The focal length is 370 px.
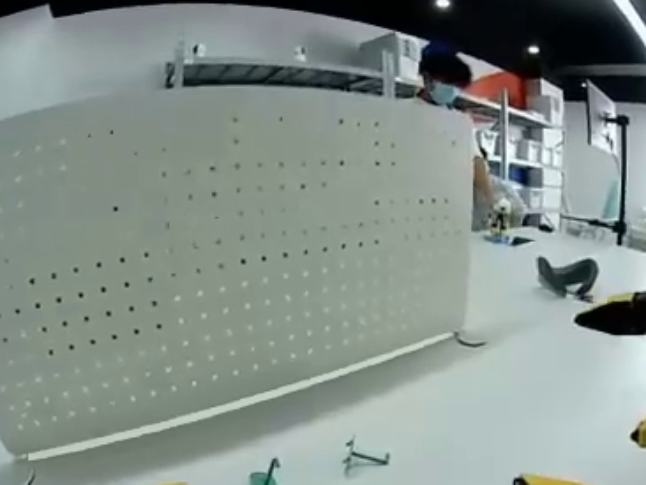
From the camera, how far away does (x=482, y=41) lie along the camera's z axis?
3683 mm

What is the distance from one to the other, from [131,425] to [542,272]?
889mm

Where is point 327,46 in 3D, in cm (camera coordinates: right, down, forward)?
(1.1, -178.3, 304.3)

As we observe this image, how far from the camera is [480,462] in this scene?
295 millimetres

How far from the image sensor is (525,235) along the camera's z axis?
1.667 metres

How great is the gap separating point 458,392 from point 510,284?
21.61 inches

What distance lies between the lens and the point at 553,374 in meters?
0.438

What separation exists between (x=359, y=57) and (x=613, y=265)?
2772 mm

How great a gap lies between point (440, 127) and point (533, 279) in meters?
0.630

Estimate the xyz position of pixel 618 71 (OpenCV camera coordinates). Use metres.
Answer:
(3.767, -2.546, 3.418)

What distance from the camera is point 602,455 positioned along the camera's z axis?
262mm

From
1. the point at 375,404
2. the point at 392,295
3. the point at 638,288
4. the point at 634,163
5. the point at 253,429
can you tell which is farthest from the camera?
the point at 634,163

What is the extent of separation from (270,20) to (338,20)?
662 mm

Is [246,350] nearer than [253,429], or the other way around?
[253,429]

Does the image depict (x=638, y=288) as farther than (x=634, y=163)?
No

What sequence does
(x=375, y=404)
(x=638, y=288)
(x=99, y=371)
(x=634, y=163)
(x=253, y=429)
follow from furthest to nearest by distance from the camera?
(x=634, y=163), (x=638, y=288), (x=375, y=404), (x=253, y=429), (x=99, y=371)

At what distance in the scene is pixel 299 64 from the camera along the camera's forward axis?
238.2 cm

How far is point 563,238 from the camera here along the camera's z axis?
161.0cm

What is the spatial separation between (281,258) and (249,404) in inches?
7.31

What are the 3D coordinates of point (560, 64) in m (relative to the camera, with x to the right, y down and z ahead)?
(3.094, -2.619, 3.924)

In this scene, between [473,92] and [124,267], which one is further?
[473,92]

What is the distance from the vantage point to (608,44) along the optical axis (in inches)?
118.29

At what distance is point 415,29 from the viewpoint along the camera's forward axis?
11.150 ft
